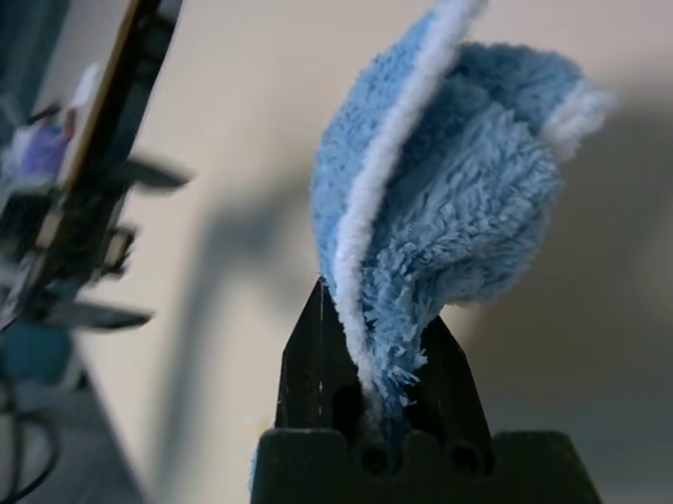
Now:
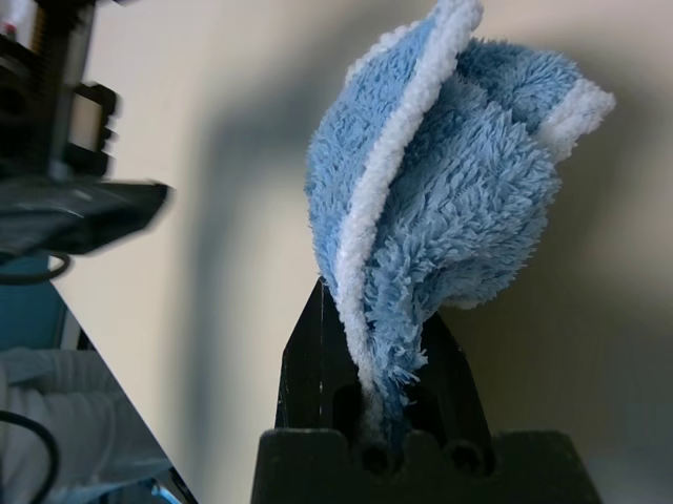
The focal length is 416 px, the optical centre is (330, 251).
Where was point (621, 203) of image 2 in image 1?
hidden
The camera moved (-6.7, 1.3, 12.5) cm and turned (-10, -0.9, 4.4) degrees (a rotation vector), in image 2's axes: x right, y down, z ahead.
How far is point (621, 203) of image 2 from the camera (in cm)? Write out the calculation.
In image 1: hidden, so can't triangulate
Depth by eye ≈ 12.6 cm
